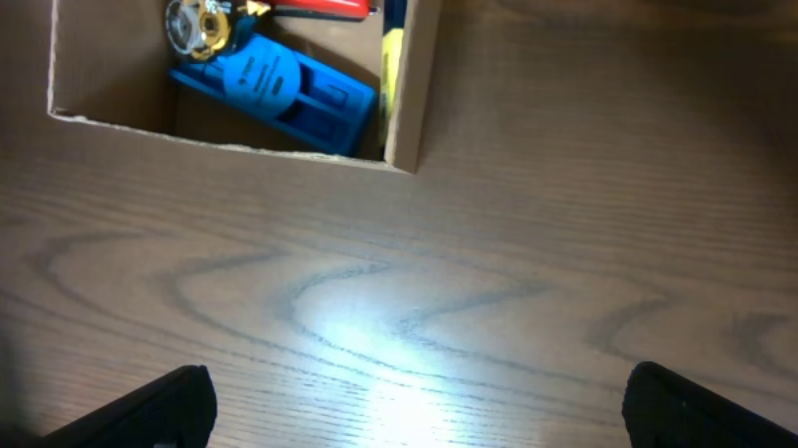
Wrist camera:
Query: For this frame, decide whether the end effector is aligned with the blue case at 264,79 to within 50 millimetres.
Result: no
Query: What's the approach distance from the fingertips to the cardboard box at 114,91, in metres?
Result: I'd say 0.205 metres.
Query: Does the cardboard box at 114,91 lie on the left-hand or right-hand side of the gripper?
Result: That's left.
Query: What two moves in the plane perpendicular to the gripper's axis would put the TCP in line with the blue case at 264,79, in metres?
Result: In gripper coordinates, pointing the fingers straight at the blue case at 264,79 calls for a shift of 0.102 metres to the left and 0.048 metres up.
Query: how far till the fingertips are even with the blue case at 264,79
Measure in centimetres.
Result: Estimated 23.1 centimetres.
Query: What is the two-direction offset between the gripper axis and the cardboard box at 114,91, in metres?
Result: It's 0.188 metres to the left and 0.044 metres up in the gripper's frame.
